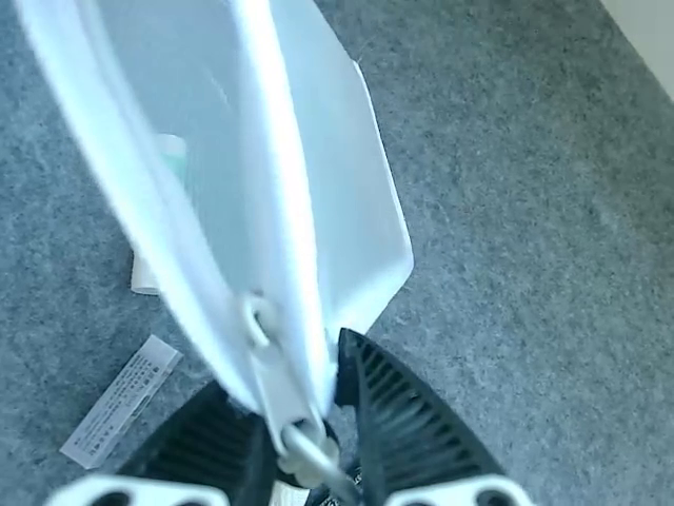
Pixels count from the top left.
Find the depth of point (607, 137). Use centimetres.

Approximately 34.1 cm.

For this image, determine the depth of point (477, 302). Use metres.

Its depth is about 0.282 m.

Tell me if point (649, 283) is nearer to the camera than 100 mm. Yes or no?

no

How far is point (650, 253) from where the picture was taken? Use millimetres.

Estimated at 323 mm.

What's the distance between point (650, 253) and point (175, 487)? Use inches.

About 13.4 in.

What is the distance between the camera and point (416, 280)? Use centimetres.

Depth: 27.7 cm.

